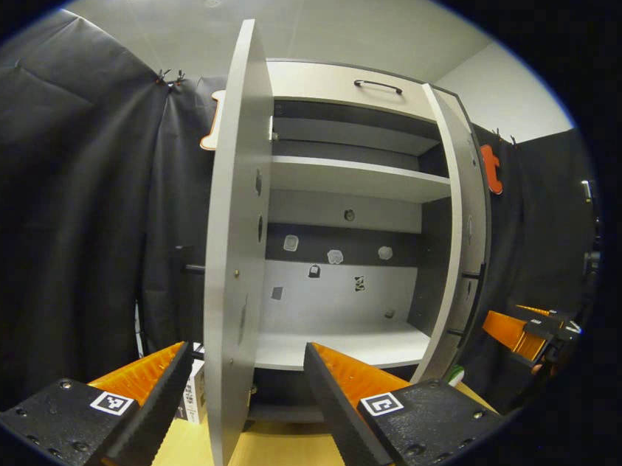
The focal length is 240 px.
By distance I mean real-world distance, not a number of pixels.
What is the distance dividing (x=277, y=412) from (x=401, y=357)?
31.4cm

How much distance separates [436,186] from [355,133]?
25.9cm

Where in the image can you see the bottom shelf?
(339, 346)

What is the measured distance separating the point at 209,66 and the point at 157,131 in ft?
1.436

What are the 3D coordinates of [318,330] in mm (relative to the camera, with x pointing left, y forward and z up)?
(-33, 603, -303)

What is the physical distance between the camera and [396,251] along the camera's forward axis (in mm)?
710

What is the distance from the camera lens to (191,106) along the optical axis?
0.688 meters

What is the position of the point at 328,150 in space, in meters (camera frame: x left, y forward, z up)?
(-0.065, 0.680, 0.281)

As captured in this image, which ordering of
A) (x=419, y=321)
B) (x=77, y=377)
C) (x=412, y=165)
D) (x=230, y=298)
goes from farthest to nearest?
1. (x=412, y=165)
2. (x=419, y=321)
3. (x=77, y=377)
4. (x=230, y=298)

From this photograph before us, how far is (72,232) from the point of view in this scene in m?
0.318

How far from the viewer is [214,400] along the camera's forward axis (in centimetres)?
13.3

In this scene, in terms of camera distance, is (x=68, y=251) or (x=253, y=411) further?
(x=253, y=411)

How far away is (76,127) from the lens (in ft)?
0.894

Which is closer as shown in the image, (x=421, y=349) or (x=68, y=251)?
(x=68, y=251)

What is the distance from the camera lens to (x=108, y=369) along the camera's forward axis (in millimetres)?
384

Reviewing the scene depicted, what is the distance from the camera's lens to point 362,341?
1.782 ft

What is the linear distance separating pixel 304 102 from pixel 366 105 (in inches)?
5.06

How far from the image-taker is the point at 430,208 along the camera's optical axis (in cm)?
66.9
